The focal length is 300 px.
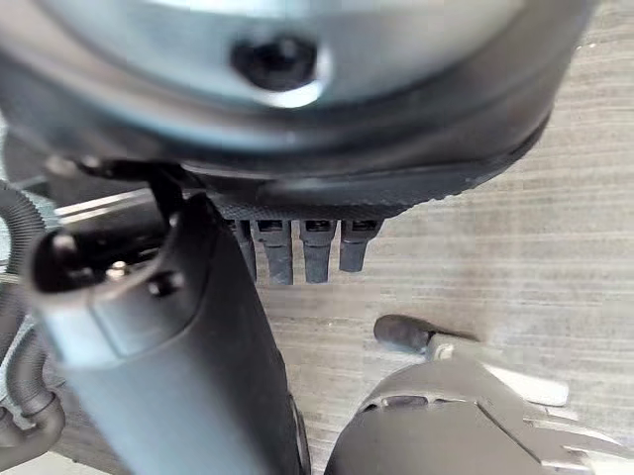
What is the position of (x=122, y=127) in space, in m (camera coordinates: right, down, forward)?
(-0.031, -0.019, 0.048)

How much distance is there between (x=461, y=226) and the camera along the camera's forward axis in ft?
1.867

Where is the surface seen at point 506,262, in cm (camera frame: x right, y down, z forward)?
(35.0, 2.8, 55.0)

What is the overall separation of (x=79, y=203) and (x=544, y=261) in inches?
25.73

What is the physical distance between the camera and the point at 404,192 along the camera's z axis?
0.072m

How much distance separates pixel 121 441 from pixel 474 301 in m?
0.618

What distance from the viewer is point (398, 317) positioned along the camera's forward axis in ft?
1.985

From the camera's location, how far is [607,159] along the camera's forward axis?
19.56 inches

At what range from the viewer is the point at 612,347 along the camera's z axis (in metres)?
0.493

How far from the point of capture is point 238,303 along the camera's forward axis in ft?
0.209

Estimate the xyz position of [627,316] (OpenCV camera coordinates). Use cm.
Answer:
(51.1, 11.3, 48.4)

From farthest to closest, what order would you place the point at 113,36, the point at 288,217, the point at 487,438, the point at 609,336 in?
1. the point at 609,336
2. the point at 487,438
3. the point at 288,217
4. the point at 113,36

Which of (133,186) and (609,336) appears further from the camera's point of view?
(609,336)

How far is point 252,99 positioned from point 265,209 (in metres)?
0.037

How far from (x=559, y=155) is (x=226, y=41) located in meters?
0.657

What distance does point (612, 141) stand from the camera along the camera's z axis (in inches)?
19.46

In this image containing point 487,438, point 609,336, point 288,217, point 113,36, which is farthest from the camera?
point 609,336

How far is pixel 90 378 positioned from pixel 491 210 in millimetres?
626

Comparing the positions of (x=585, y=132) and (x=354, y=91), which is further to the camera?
(x=585, y=132)

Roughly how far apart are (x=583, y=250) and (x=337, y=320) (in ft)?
1.525

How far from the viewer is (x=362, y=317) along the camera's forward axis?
64.3 centimetres

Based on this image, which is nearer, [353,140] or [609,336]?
[353,140]

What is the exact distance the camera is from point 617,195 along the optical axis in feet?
1.610
